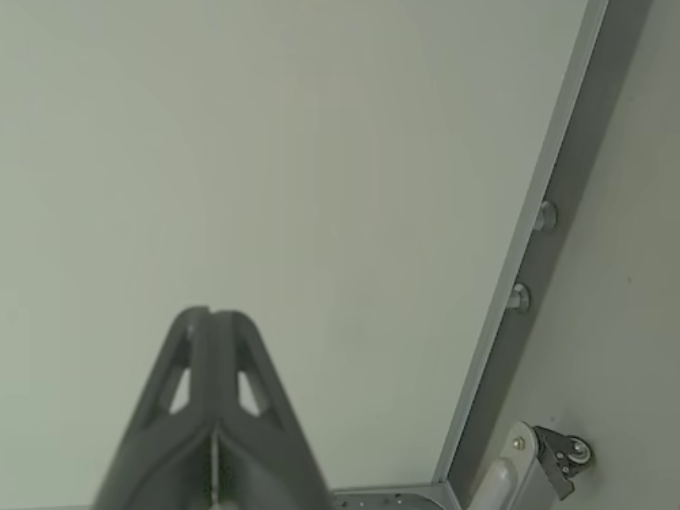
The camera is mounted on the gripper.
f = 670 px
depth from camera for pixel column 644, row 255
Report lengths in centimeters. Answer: Somewhere near 71.7 centimeters.
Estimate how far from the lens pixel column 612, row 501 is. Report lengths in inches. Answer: It's 29.8 inches away.
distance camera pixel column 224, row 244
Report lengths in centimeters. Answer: The camera is 69.6 centimeters from pixel column 224, row 244.
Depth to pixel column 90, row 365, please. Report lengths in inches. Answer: Looks like 28.3 inches.
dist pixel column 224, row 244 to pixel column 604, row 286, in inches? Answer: Just about 15.8 inches.
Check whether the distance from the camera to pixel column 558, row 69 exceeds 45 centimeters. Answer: yes
